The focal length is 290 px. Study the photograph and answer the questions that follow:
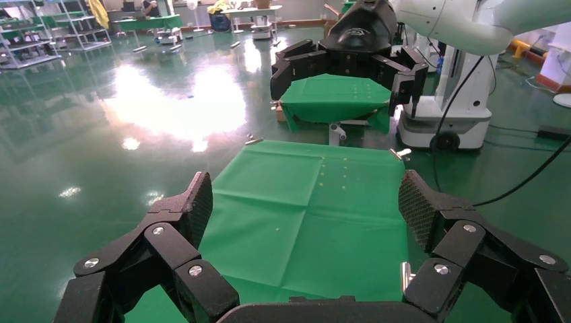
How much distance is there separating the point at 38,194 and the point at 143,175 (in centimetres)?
65.4

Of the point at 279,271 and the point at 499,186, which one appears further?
the point at 499,186

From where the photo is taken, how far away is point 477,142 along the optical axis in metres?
1.95

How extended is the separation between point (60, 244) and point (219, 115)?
173.4 cm

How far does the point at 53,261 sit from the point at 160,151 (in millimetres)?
1084

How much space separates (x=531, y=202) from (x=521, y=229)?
259 mm

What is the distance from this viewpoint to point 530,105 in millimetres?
2651

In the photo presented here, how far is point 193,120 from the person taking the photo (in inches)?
111.58

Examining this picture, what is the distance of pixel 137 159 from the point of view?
2279 millimetres

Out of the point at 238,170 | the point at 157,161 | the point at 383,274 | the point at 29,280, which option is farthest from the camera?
the point at 157,161

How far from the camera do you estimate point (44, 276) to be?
55.94 inches

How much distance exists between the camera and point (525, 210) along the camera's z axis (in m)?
1.51

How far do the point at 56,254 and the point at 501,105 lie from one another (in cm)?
352.3

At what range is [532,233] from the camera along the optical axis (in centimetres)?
138.9

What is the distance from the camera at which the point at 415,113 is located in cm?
214.6

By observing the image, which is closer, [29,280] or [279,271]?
[279,271]

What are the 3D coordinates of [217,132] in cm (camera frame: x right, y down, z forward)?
(-61.3, -28.9, 262.7)

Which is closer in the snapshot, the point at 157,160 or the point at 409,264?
the point at 409,264

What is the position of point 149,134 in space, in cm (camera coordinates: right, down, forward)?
(-122.2, -27.7, 261.6)

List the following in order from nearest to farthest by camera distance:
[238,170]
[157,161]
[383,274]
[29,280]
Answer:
[383,274] → [238,170] → [29,280] → [157,161]

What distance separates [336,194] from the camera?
88.1cm

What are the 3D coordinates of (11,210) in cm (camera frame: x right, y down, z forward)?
(-169.1, 28.3, 179.1)

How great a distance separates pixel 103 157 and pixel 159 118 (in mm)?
720
